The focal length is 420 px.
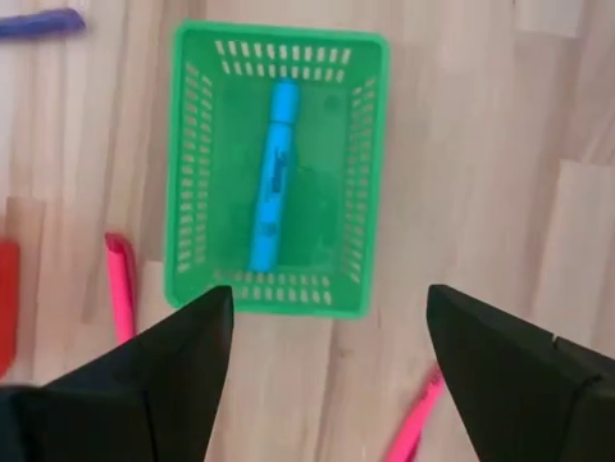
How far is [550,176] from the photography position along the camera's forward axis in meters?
0.288

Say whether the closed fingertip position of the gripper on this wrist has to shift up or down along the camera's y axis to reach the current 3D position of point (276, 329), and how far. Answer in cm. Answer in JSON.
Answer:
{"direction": "down", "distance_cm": 4.9}

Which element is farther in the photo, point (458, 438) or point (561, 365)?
point (458, 438)

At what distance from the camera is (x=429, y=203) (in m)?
0.286

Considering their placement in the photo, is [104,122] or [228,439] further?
[228,439]

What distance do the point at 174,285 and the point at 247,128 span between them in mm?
114

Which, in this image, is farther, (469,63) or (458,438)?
(458,438)

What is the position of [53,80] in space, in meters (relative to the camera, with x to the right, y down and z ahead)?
(-0.168, -0.099, 0.267)

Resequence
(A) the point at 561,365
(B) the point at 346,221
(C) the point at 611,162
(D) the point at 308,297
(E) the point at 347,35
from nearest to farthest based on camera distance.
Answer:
(A) the point at 561,365
(E) the point at 347,35
(D) the point at 308,297
(B) the point at 346,221
(C) the point at 611,162

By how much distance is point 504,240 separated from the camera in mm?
291

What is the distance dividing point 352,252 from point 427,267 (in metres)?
0.070

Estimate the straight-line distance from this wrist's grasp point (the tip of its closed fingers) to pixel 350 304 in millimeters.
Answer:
130

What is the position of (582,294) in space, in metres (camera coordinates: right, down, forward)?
(0.195, 0.045, 0.297)

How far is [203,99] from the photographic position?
0.249 meters

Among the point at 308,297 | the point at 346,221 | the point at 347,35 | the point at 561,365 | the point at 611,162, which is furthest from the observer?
the point at 611,162

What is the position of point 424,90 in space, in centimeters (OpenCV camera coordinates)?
(7.8, -9.4, 27.9)

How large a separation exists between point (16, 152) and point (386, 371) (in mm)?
295

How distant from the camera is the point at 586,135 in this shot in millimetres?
286

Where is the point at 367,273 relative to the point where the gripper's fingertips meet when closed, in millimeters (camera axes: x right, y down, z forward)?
(25, 3, 119)

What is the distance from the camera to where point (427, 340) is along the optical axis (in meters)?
0.296

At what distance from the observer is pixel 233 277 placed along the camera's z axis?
269 millimetres

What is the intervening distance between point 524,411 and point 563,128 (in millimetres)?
273

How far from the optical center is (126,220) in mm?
278

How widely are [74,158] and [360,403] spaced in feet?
0.856

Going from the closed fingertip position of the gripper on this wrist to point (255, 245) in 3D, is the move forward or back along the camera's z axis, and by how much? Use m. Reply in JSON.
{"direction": "forward", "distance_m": 0.155}

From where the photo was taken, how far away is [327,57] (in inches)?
9.32

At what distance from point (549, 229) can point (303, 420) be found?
0.220 meters
